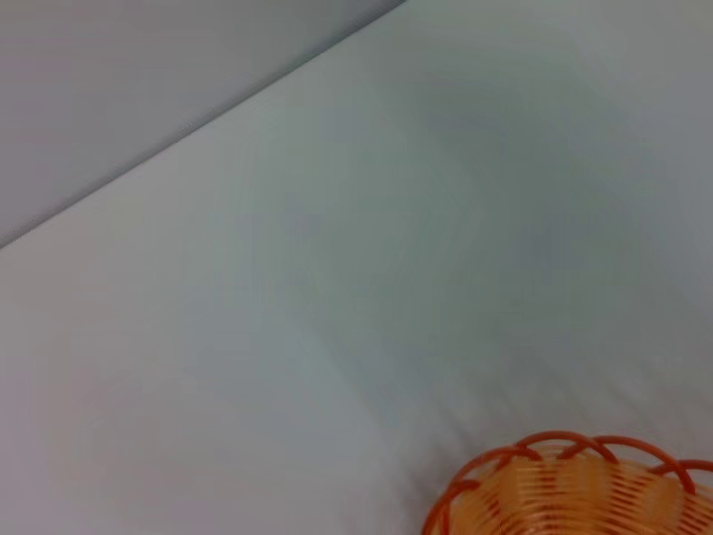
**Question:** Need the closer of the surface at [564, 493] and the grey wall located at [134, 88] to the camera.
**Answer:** the surface at [564, 493]

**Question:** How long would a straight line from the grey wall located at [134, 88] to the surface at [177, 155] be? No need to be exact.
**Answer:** 4cm

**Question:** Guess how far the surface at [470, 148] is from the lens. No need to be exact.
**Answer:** 35cm

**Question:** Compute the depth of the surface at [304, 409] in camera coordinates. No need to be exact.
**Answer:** 30cm

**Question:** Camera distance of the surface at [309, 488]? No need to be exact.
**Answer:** 29cm

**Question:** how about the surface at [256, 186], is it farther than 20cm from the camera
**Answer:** yes

